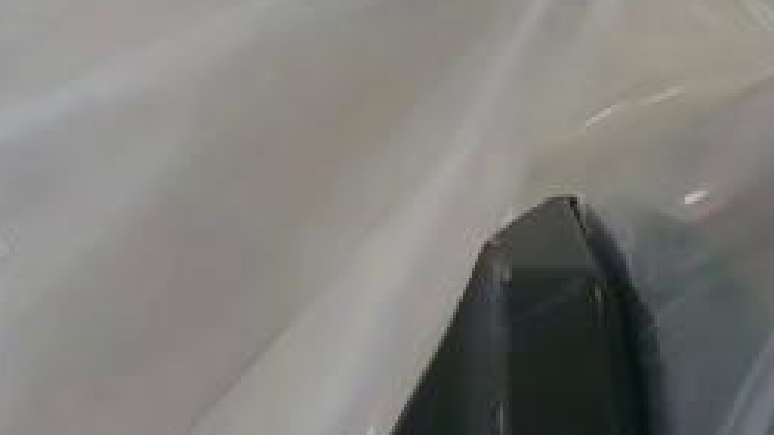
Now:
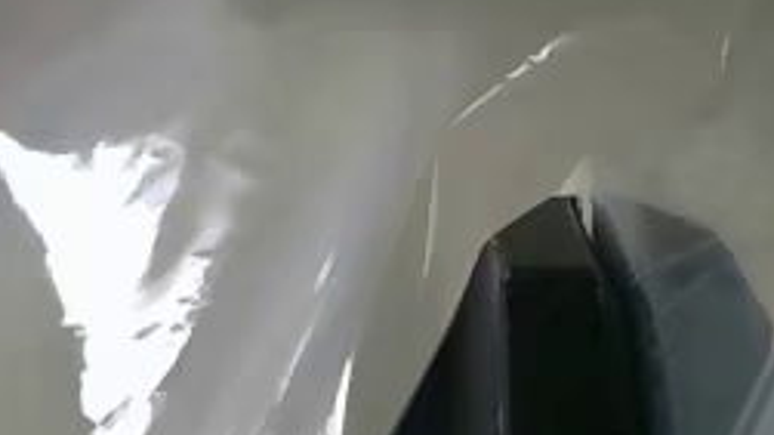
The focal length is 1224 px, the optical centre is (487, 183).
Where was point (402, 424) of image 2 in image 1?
on the gripper
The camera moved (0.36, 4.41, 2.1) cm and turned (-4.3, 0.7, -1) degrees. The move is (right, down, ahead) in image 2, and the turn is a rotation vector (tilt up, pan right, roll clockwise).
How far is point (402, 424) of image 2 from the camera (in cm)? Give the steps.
Same point in image 1: it moves with the camera, so can't triangulate
Estimated depth ≈ 7.6 cm
